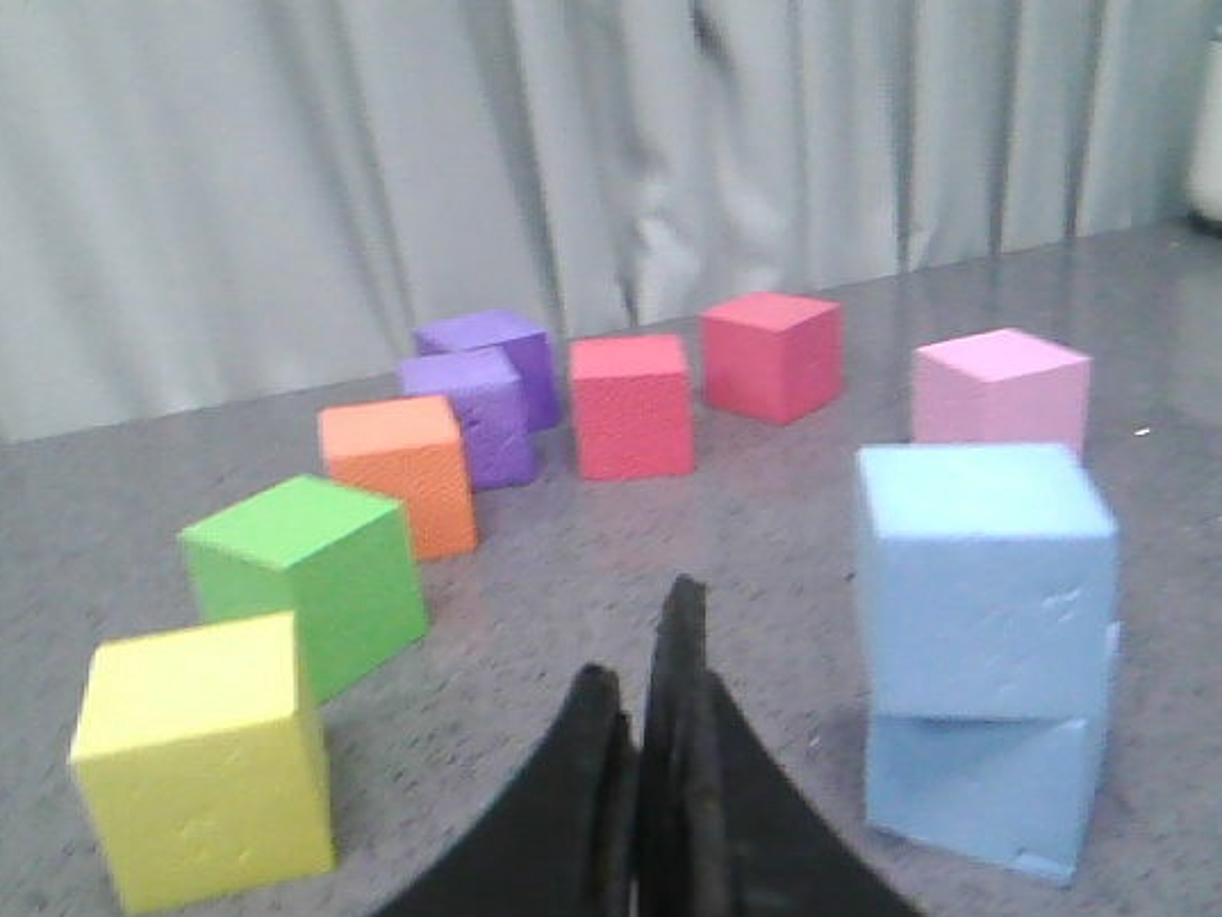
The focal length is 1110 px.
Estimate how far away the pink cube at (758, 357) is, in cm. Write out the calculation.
Actual size ≈ 8.3 cm
Edges: (704, 357), (840, 357)
Apparent size = 840 - 704 = 136 px
Distance from the camera = focal length * actual size / apparent size = 1110 * 8.3 / 136 = 67.7 cm
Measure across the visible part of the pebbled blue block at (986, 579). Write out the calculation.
Actual size ≈ 7.9 cm
Edges: (986, 444), (986, 717)
Apparent size = 717 - 444 = 273 px
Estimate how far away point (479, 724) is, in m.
0.412
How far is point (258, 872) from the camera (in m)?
0.341
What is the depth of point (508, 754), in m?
0.395
